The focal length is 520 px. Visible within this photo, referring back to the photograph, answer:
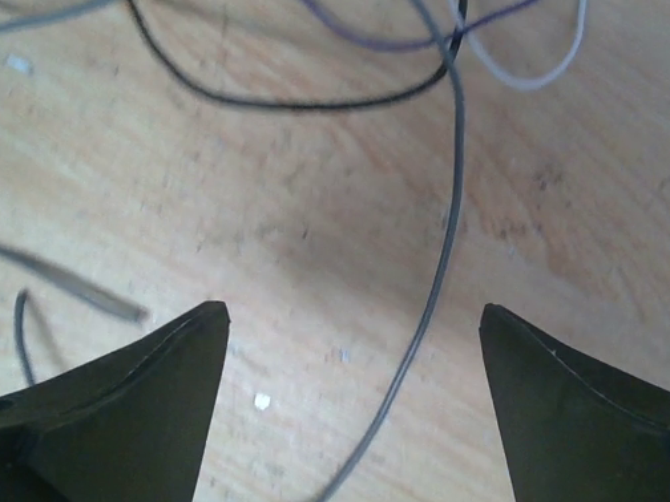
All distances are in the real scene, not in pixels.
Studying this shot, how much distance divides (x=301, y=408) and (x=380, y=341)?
3.8 cm

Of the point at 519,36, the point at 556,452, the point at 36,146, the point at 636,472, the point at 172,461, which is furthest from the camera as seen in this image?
the point at 36,146

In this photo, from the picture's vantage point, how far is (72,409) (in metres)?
0.077

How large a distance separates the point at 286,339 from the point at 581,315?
0.332ft

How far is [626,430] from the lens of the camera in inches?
2.51

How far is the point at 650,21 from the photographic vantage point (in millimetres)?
154

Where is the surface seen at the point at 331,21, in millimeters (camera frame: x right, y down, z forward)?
(-1, -72, 165)

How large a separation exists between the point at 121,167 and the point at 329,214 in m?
0.072

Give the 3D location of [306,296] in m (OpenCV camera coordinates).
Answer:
(-0.010, 0.016, 0.181)

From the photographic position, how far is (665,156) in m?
0.159

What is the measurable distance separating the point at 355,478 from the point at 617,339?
105 mm

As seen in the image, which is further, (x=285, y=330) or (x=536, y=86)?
(x=285, y=330)

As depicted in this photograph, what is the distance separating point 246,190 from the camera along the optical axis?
0.177m

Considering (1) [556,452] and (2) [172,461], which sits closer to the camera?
(1) [556,452]

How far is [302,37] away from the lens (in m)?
0.167

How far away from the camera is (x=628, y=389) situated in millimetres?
81

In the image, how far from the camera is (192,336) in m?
0.122

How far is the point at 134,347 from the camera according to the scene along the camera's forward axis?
109 millimetres

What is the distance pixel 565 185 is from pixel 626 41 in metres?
0.047

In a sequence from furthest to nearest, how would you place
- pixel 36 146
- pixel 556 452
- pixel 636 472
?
pixel 36 146 → pixel 556 452 → pixel 636 472

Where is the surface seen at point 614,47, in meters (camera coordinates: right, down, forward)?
(0.087, -0.064, 0.156)

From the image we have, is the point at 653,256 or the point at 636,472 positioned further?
the point at 653,256

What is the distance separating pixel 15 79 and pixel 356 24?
4.54 inches
